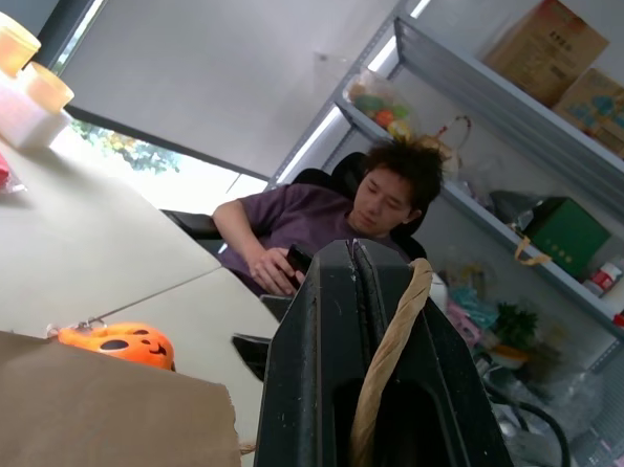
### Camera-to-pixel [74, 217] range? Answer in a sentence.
The camera's distance to pixel [74, 217] comes out to 19.6 inches.

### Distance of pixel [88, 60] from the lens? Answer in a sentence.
Along the camera's viewing axis, pixel [88, 60] is 35.9 inches out.

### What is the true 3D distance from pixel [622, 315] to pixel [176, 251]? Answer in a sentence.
The vector from pixel [622, 315] to pixel [176, 251] has a length of 59.7 inches.

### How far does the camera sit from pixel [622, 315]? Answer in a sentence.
Looking through the camera, pixel [622, 315] is about 55.3 inches away.

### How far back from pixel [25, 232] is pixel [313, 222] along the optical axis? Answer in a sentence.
Subtracting the depth of pixel [25, 232] from that of pixel [313, 222] gives 29.5 inches.

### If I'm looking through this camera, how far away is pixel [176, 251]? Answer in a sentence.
Along the camera's viewing axis, pixel [176, 251] is 24.1 inches out.

